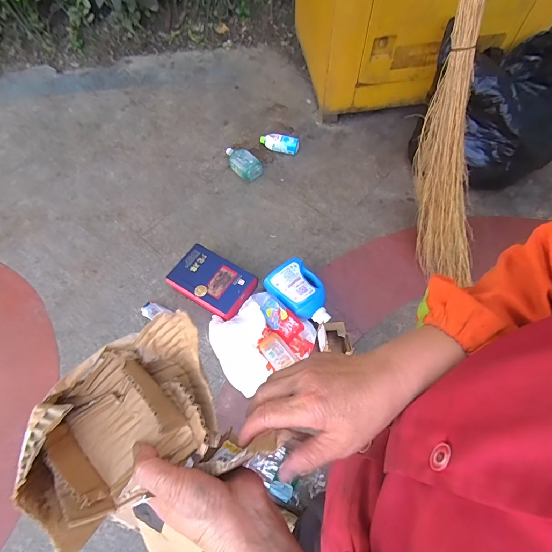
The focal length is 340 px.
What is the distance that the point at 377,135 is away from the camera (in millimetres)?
1757

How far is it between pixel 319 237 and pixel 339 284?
0.233 meters

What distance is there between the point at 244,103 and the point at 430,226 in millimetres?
1213

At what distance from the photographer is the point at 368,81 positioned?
63.85 inches

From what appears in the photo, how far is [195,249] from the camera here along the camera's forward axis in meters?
1.342

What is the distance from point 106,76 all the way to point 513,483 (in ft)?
8.167

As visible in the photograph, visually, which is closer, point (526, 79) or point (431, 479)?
point (431, 479)

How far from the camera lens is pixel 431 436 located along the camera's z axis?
227mm

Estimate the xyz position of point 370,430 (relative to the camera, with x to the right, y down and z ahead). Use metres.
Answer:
(0.073, 0.120, 0.264)

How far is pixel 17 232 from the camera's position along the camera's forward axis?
4.987 feet

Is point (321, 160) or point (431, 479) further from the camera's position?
point (321, 160)

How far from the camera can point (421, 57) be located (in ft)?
4.986

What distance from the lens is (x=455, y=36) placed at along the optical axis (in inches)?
40.26

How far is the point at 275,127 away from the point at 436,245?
1023mm

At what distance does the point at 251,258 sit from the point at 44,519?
47.10 inches

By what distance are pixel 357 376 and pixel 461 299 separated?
0.357 ft

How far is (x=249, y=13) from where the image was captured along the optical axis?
2.100 m

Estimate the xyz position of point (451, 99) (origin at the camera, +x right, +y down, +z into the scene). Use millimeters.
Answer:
(549, -552, 1070)

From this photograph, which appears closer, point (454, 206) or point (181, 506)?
point (181, 506)

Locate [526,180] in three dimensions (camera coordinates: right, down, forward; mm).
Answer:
(1189, -455, 1623)

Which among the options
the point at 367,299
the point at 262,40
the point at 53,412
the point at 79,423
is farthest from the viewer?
the point at 262,40

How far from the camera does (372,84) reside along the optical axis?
163.3 centimetres

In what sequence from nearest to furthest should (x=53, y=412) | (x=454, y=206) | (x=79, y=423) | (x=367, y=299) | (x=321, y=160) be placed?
(x=53, y=412), (x=79, y=423), (x=454, y=206), (x=367, y=299), (x=321, y=160)
